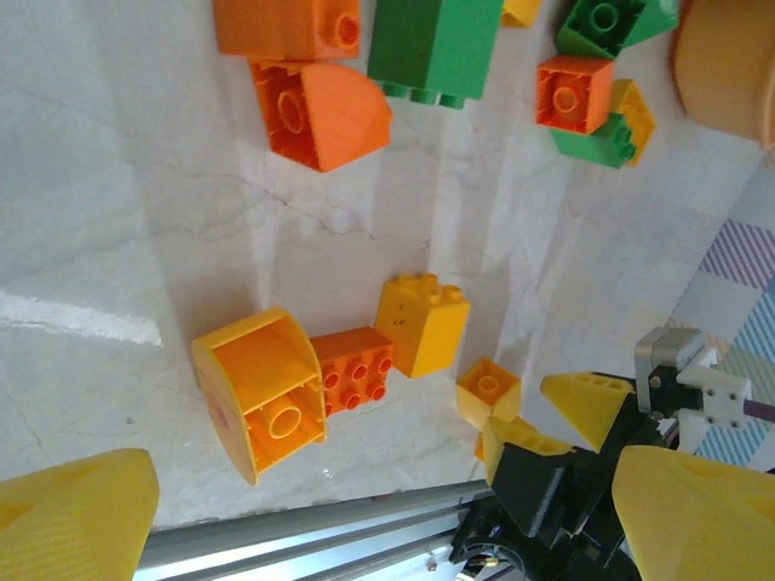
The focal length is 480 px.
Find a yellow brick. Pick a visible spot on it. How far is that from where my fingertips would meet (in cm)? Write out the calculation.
Where the fingertips would meet: at (384, 471), depth ~ 9.3 cm
Yellow brick: at (424, 314), depth ~ 21.9 cm
Ahead = object depth - fingertip depth = 21.9 - 9.3 = 12.6 cm
Right of the fingertips ~ 1.9 cm
Down from the fingertips ~ -2.5 cm
Distance = sqrt(ahead**2 + right**2 + down**2) = sqrt(12.6**2 + 1.9**2 + (-2.5)**2) = 13.0 cm
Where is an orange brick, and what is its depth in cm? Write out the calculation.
Pixel: (356, 357)
Edge pixels: (349, 331), (364, 402)
Apparent size = sqrt((364 - 349)**2 + (402 - 331)**2) = 73 px
Physical size ~ 3.5 cm
Distance from the camera = focal length * physical size / apparent size = 480 * 3.5 / 73 = 23.0 cm
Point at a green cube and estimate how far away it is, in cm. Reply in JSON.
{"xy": [431, 45], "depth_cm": 15.4}
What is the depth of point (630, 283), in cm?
49.8
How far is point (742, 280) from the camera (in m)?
0.701
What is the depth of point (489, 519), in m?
0.468
